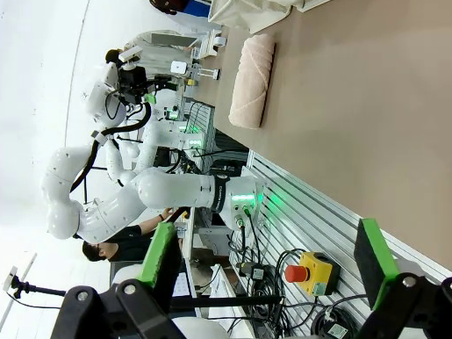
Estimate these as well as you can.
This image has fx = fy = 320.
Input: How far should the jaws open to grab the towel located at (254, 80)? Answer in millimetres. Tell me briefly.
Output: From the image, the width of the towel located at (254, 80) is estimated at 77 millimetres.
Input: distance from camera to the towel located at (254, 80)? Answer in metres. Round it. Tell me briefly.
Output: From where the picture was taken, the towel located at (254, 80) is about 0.69 metres away.
